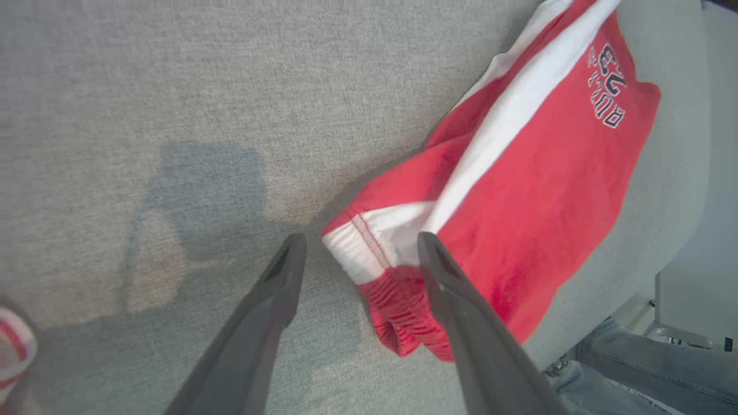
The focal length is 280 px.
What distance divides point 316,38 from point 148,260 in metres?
0.121

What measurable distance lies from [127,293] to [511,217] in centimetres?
17.8

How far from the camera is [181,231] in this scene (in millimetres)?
110

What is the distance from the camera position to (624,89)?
0.201 meters

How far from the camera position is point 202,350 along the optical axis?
11.7cm

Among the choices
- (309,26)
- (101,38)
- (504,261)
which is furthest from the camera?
(504,261)

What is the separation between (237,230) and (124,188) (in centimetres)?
4.2

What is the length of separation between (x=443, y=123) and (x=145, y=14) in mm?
143

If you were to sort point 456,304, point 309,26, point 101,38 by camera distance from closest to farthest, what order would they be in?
point 456,304, point 101,38, point 309,26

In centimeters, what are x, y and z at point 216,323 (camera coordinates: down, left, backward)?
(4.4, 6.5, -11.9)

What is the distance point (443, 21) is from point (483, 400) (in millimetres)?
200

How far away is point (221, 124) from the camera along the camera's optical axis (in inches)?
4.51

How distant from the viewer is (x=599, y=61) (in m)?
0.189

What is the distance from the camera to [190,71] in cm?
10.8

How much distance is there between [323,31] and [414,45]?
5.6 centimetres

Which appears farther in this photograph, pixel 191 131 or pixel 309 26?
pixel 309 26

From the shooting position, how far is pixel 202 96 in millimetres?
111

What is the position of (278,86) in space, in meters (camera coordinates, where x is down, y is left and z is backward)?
(-0.060, 0.040, -0.125)

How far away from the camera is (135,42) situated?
0.325ft

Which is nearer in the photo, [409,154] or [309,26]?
[309,26]

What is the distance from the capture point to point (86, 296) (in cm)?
9.6

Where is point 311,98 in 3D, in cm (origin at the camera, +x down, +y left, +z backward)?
(-5.7, 2.7, -13.3)

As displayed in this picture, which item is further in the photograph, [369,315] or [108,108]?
[369,315]
